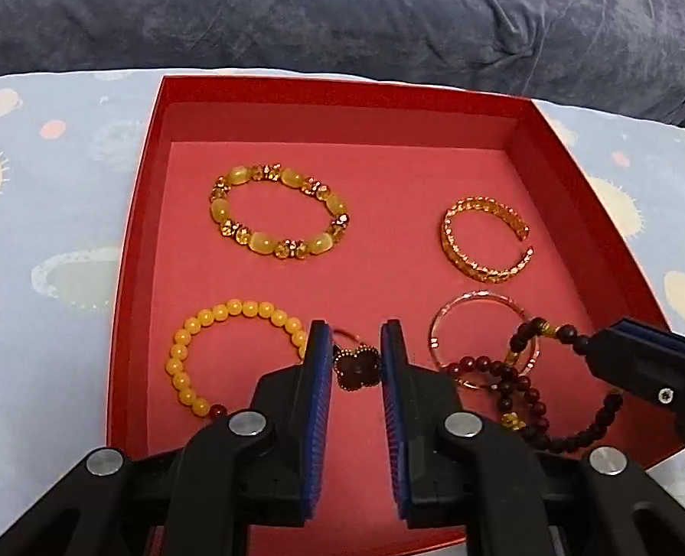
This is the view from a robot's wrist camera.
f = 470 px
Query: Please tell me the depth of the red tray seen at x=140, y=248 as seen from the camera. (Unit: inches)
Result: 7.5 inches
Query: how far between the red tray seen at x=140, y=248 and the dark clover charm seen at x=355, y=368
(Unit: inches)
Result: 4.5 inches
Query: How much distance separates the camera from the surface at x=304, y=138? (Unit: inches)
Result: 11.2 inches
Query: Find the depth of the dark clover charm seen at x=355, y=368. (Unit: inches)
Result: 5.3 inches
